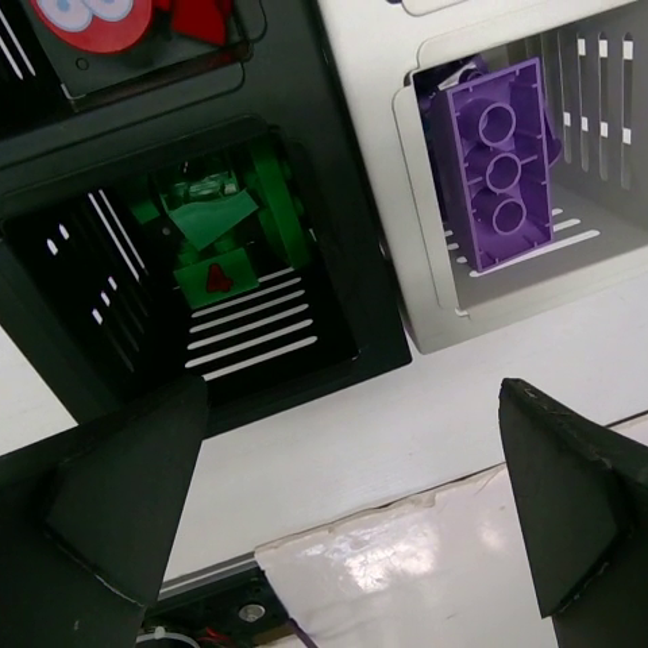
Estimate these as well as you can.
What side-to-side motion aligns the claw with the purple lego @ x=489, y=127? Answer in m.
Roughly 0.043 metres to the right.
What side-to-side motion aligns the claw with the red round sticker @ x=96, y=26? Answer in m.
Roughly 0.086 metres to the left.
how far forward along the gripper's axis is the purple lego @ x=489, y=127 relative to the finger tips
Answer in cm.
About 7.7 centimetres.
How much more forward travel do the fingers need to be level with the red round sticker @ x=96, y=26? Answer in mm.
Looks like 105 millimetres.
